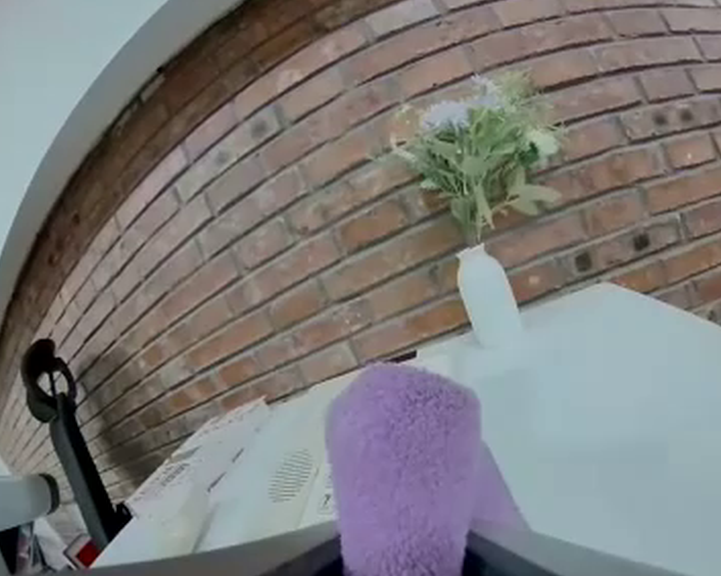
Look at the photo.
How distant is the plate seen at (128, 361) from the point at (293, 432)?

I don't see any plate in this image.

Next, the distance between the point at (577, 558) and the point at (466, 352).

About 14.3 inches

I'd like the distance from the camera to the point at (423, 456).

About 2.4 inches

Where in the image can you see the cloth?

(401, 515)

